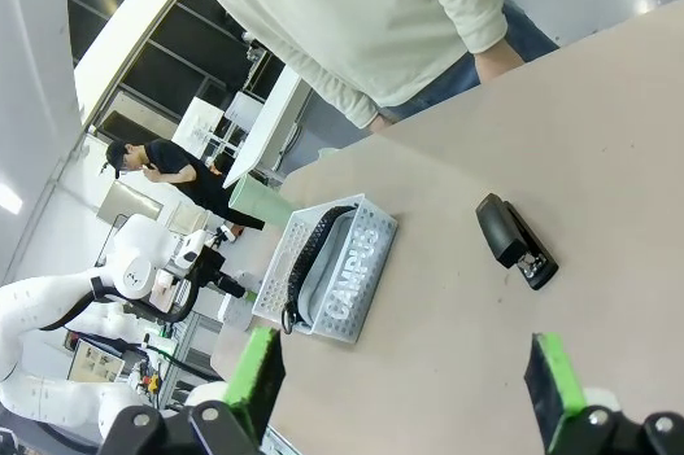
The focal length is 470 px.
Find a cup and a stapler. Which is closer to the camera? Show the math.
Cup: at (262, 201), depth ~ 104.3 cm
Stapler: at (517, 243), depth ~ 40.7 cm
Depths: 40.7 < 104.3
Closer to the camera: stapler
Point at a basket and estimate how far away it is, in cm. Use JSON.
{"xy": [330, 265], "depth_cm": 68.4}
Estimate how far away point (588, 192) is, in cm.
42.1
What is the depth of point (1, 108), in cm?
276.4
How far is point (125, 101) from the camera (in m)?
6.10
